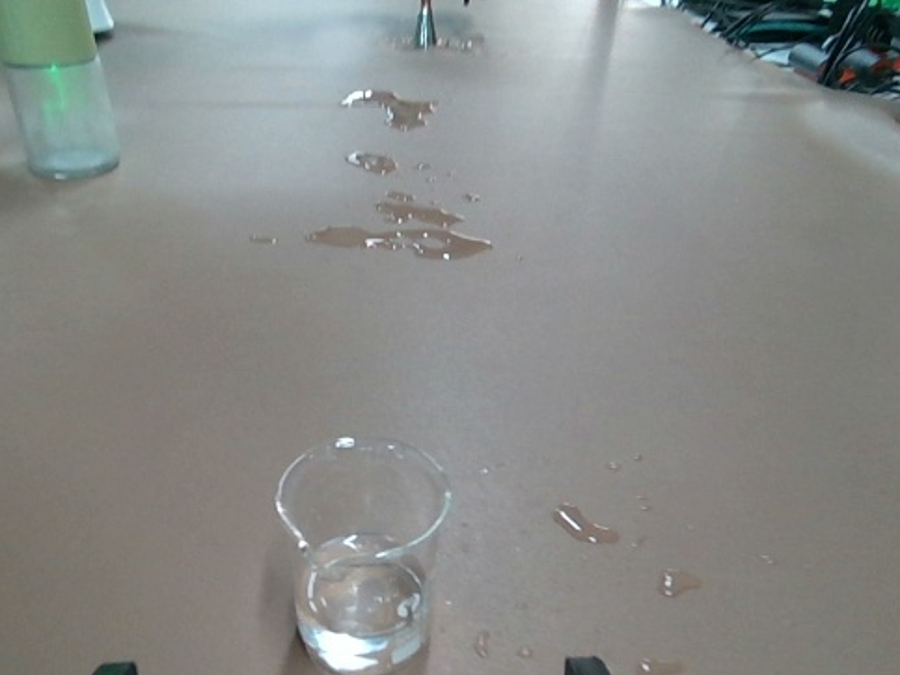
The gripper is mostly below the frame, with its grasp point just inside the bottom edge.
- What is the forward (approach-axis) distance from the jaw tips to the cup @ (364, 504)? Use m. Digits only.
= 0.071
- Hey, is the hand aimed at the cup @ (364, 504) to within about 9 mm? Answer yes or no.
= No.
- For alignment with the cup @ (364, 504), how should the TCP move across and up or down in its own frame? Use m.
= left: 0.001, then up: 0.020
